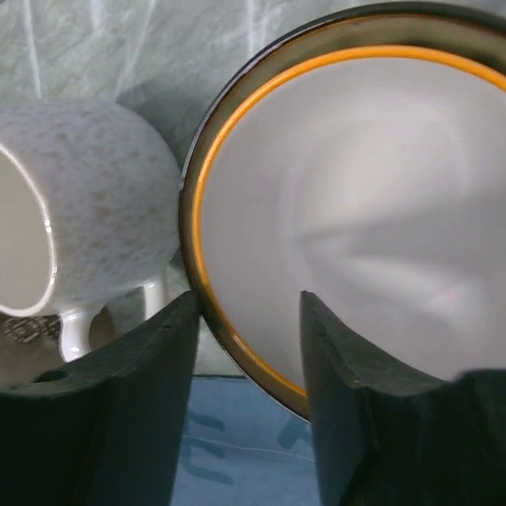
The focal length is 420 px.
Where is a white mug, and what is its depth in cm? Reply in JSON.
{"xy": [55, 211], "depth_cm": 14.4}
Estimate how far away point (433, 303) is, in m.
0.15
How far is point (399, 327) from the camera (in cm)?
15.5
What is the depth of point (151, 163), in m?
0.18
